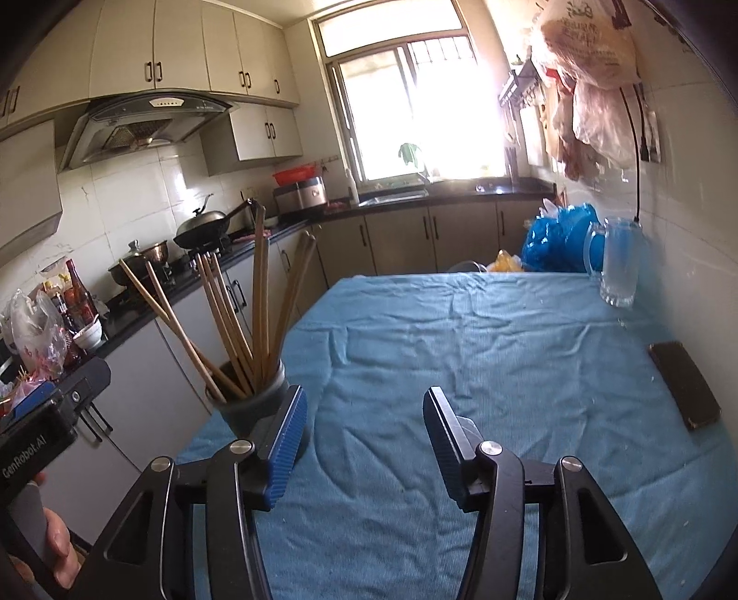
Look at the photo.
What's the distance from my viewpoint to the crumpled blue plastic bag at pixel (558, 240)? No need to be exact. Tell me briefly.
Roughly 64cm.
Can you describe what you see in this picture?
A black gripper is held over a table with a blue cloth in a kitchen, with a container of wooden sticks on the left, a clear mug and a dark phone-like object on the right, and a stove, cabinets and a bright window behind.
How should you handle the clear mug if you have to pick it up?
Gently, keeping it upright
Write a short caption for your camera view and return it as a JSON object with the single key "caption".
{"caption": "A gripper over a cloth-covered table in a home kitchen"}
What's the as-the-crow-flies distance from the surface at (488, 168) to the crumpled blue plastic bag at pixel (558, 240)? No need to be exact. Tell me briefly.
It's about 135cm.
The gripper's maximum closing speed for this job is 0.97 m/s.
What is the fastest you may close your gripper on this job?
You may close it at up to 0.97 m/s.
